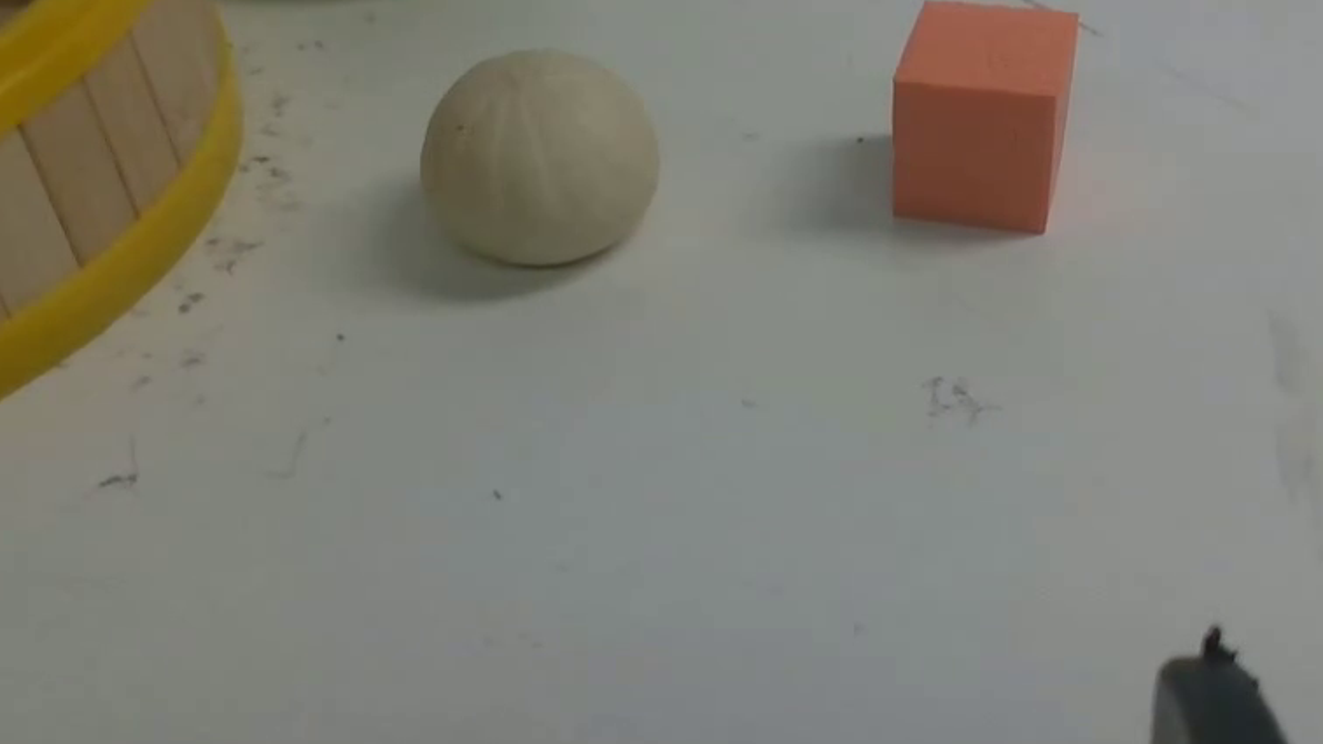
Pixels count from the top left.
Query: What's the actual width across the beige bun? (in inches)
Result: A grasp on the beige bun requires a jaw opening of about 2.0 inches.
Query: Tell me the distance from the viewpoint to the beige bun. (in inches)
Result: The distance from the camera to the beige bun comes out to 12.8 inches.
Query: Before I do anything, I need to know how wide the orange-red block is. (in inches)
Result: Edge to edge, the orange-red block spans 1.4 inches.
